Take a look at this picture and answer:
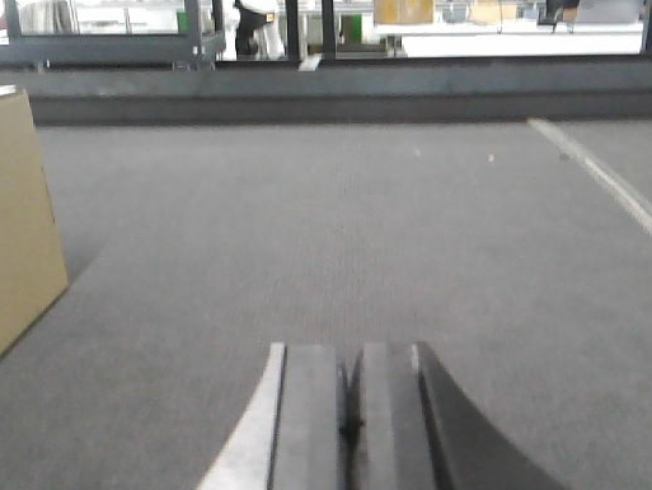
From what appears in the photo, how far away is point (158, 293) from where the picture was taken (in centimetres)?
48.9

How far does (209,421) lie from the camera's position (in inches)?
13.77

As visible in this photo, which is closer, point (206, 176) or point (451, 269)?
point (451, 269)

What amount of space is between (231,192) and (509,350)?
0.395 meters

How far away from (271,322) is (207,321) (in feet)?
0.147

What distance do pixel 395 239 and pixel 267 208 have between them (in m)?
0.155

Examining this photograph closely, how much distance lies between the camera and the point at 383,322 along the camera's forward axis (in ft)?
1.434

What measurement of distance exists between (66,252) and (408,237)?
30.5cm

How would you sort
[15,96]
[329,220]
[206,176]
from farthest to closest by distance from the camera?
[206,176] → [329,220] → [15,96]

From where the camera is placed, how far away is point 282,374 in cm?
10.2

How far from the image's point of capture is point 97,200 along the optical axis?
69.2 cm

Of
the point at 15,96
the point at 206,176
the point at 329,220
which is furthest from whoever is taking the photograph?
the point at 206,176

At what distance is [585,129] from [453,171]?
0.967 ft

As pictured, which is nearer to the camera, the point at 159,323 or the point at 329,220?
the point at 159,323

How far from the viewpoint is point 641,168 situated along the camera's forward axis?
738 millimetres

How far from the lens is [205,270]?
526 millimetres

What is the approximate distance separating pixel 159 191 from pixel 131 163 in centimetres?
12.7

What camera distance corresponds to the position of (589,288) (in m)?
0.474

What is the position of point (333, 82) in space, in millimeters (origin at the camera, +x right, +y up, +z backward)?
(12, 258, -983)

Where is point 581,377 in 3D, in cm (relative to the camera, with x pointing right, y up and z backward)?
(15.0, -7.7, -37.1)

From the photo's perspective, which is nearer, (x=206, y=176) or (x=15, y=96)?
(x=15, y=96)

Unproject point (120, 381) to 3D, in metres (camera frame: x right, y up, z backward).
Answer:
(-0.123, -0.081, -0.385)

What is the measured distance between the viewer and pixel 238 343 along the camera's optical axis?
0.420 meters
